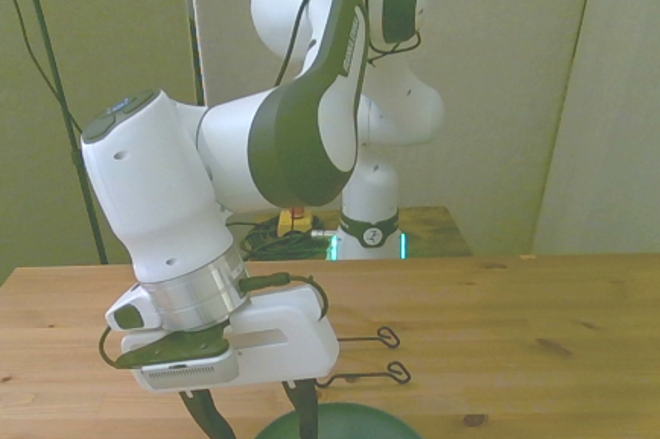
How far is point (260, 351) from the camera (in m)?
0.506
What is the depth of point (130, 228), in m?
0.450
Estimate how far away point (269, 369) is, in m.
0.513
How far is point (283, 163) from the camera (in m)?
0.445
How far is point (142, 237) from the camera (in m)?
0.452
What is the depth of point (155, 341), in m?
0.544
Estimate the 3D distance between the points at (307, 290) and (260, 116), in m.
0.140
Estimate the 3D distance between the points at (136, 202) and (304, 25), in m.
0.264
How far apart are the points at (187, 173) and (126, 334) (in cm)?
16.9
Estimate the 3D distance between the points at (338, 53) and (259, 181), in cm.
13.2
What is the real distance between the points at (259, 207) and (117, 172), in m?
0.124
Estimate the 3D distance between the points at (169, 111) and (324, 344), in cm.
21.9
